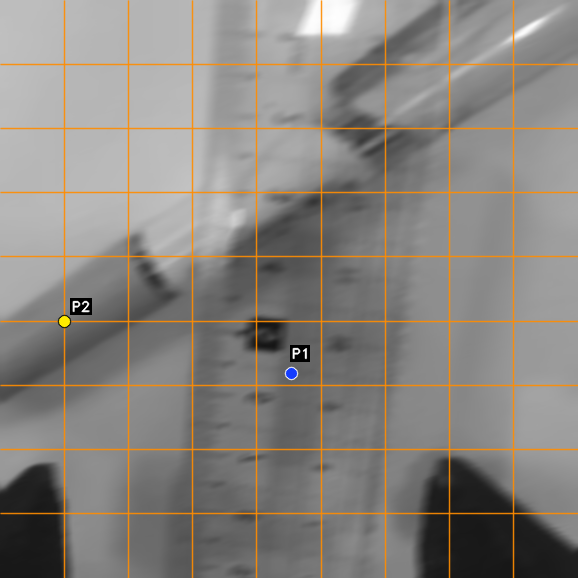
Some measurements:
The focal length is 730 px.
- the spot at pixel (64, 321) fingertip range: 3.9 centimetres.
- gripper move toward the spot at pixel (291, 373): Right: 0.8 centimetres, up: 2.2 centimetres, back: 0.4 centimetres.
